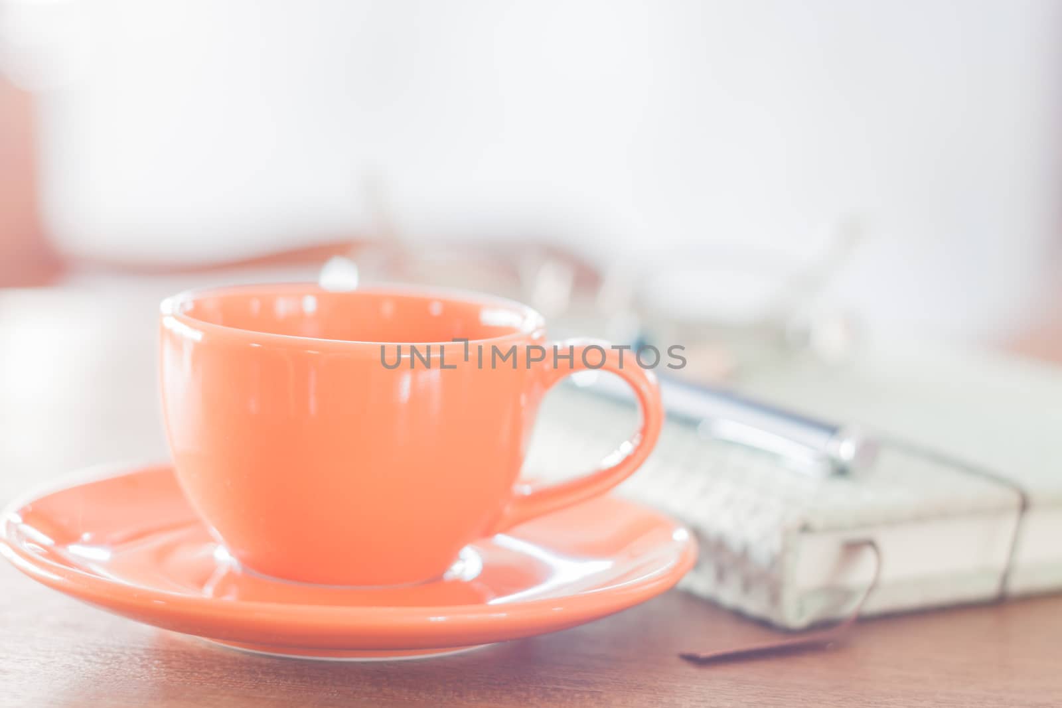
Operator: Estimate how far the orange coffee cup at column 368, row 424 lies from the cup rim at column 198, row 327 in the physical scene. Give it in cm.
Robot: 4.1 centimetres.
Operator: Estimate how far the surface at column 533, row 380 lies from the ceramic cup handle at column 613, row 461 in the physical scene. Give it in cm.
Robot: 2.6 centimetres.
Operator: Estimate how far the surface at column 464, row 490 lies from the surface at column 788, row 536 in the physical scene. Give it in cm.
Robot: 6.9 centimetres.
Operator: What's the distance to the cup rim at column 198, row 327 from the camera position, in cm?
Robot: 32.7 centimetres.
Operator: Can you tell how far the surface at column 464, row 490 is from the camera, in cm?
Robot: 33.5 centimetres.
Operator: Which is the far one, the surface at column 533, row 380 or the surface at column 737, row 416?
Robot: The surface at column 737, row 416.
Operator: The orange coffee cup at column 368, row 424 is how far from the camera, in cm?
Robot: 32.0 centimetres.
